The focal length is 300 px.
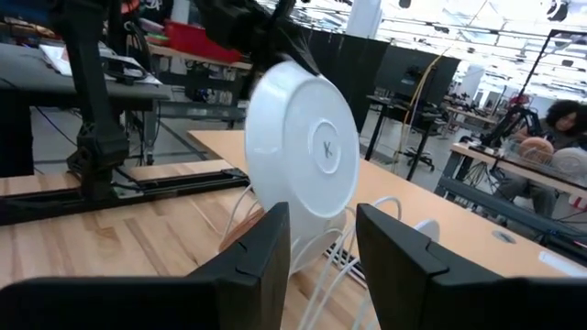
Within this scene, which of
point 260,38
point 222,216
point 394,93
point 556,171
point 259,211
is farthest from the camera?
point 394,93

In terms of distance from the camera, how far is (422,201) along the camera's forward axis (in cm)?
115.1

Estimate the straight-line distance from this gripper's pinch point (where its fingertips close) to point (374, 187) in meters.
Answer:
1.07

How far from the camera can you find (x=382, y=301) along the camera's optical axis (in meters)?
0.08

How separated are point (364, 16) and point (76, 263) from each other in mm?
5351

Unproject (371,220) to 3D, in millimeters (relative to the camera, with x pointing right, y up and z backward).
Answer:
(22, -17, -89)

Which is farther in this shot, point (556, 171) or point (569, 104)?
point (569, 104)

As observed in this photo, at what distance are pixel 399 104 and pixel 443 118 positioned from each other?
0.55 m

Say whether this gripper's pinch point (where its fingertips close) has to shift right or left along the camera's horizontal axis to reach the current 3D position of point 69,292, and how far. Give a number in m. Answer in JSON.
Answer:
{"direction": "left", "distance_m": 0.038}

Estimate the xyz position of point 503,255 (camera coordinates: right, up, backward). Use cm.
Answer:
(62.8, -27.9, -90.2)

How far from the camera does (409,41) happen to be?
5.20m

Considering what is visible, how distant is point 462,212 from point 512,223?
1523 millimetres

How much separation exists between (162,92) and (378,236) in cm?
106.8

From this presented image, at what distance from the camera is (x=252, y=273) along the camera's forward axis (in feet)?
0.19

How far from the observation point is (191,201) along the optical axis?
726 millimetres

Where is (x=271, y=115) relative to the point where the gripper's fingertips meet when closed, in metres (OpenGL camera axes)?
(-0.039, 0.072, -0.215)

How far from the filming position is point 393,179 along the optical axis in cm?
129.7

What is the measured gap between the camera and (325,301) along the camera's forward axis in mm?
505

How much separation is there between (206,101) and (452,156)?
8.818 feet

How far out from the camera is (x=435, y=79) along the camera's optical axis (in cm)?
254.3

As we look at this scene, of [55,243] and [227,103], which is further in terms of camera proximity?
[227,103]

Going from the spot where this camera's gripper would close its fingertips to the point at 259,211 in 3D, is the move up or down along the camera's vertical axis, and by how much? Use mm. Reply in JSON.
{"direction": "down", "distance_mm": 58}

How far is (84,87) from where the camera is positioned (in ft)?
1.78

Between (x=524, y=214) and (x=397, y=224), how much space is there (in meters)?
2.61

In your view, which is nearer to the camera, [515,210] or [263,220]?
[263,220]

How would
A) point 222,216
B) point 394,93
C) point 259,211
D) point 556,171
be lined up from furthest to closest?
1. point 394,93
2. point 556,171
3. point 222,216
4. point 259,211

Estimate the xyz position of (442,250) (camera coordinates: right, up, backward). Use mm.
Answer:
(34, -21, -71)
